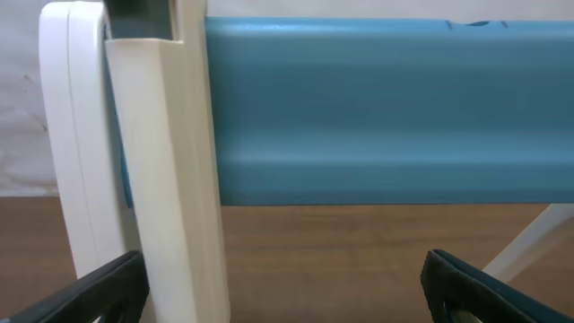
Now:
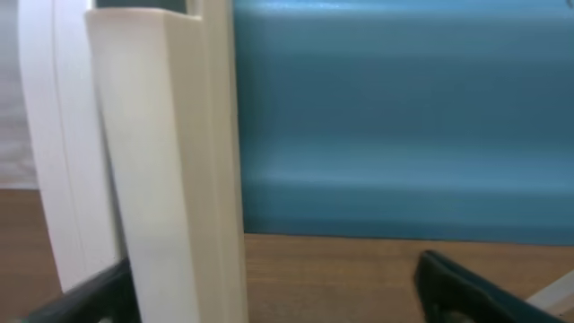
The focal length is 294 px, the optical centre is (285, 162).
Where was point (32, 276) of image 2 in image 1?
[20, 277]
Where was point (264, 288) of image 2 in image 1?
[246, 277]
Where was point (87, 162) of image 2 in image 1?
[95, 147]
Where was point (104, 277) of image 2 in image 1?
on the gripper
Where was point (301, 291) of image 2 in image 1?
[281, 278]
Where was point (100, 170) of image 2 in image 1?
[105, 153]
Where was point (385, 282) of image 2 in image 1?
[358, 267]
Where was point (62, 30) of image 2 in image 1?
[76, 46]
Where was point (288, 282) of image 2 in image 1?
[269, 271]
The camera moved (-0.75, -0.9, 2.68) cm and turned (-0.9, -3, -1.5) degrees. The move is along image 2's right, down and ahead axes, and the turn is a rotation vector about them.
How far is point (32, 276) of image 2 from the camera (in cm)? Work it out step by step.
Match in image 1: (20, 277)
Lens distortion: small
Without the rotation = (20, 277) rotated by (0.9, 3, 1.5) degrees = (45, 260)
Parallax in y = 260 - 276 = -16 px
Pixels from centre = 260 - 162 = 98 px
Depth = (focal length × move down - pixels from centre × move ahead) / parallax = (294 × (-0.9) - 98 × 2.68) / (-16) = (-264.6 - 262.64) / (-16) = -527.24 / (-16) = 33.0 cm
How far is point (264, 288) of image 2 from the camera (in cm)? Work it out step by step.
Match in image 1: (246, 277)
Lens distortion: small
Without the rotation = (246, 277) rotated by (0.9, 3, 1.5) degrees = (259, 270)
Parallax in y = 270 - 288 = -18 px
Pixels from centre = 270 - 162 = 108 px
Depth = (focal length × move down - pixels from centre × move ahead) / parallax = (294 × (-0.9) - 108 × 2.68) / (-18) = (-264.6 - 289.44) / (-18) = -554.04 / (-18) = 30.8 cm
